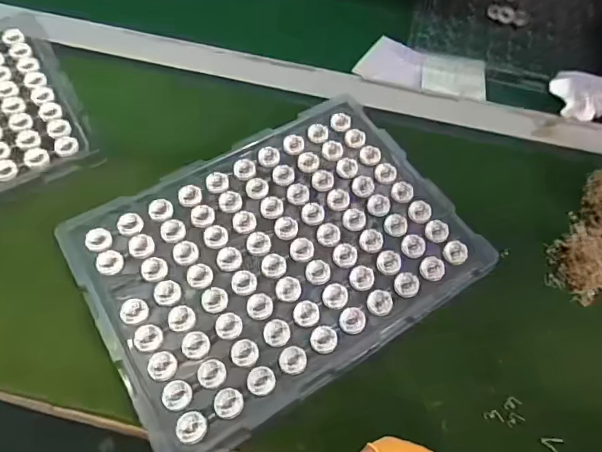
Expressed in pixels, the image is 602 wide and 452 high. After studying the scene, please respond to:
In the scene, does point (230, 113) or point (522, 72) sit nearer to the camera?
point (230, 113)

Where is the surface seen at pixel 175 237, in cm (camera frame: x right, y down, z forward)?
(-12.1, 1.1, 45.5)

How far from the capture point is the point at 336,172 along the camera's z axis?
49.5 cm

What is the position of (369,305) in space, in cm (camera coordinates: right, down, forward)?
(6.3, 7.3, 42.4)

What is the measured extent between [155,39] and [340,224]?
35.4 centimetres

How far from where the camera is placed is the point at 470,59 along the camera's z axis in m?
0.630

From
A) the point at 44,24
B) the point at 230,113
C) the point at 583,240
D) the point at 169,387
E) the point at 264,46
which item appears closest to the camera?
the point at 169,387

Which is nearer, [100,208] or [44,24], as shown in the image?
[100,208]

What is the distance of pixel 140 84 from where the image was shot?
547mm

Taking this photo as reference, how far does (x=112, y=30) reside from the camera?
60.7 centimetres

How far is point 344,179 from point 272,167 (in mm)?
78

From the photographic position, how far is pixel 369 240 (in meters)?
0.453

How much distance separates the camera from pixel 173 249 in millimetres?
443

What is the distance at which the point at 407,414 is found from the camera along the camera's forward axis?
1.313 ft

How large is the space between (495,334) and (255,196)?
0.270m

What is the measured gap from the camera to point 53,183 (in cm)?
48.2

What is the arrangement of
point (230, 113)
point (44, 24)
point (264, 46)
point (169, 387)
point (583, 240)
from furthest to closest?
point (264, 46) → point (44, 24) → point (230, 113) → point (583, 240) → point (169, 387)

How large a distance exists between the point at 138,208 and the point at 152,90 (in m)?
0.159

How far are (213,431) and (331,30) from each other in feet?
1.671

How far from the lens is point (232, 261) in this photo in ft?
1.451

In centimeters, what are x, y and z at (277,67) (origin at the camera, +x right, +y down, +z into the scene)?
(-3.0, -19.7, 57.7)

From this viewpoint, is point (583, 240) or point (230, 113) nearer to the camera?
point (583, 240)

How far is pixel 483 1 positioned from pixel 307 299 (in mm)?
548
